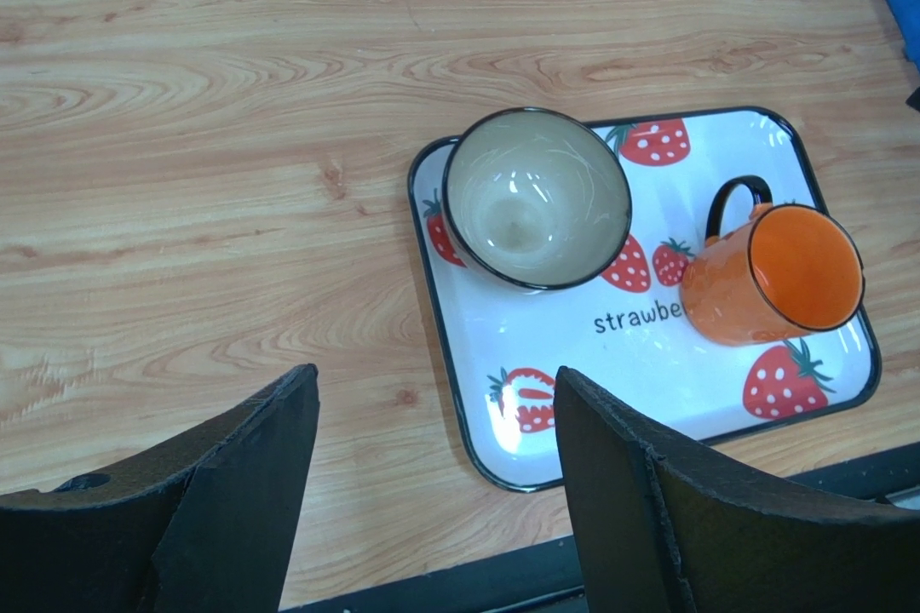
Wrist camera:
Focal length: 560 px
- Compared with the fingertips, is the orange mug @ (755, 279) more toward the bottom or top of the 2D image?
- Top
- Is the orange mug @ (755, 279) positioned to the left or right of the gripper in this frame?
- Right
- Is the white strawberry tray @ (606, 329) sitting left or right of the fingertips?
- Right
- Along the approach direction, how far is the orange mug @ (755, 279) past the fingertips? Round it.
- 17 cm
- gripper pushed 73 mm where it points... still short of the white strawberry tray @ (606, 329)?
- Yep
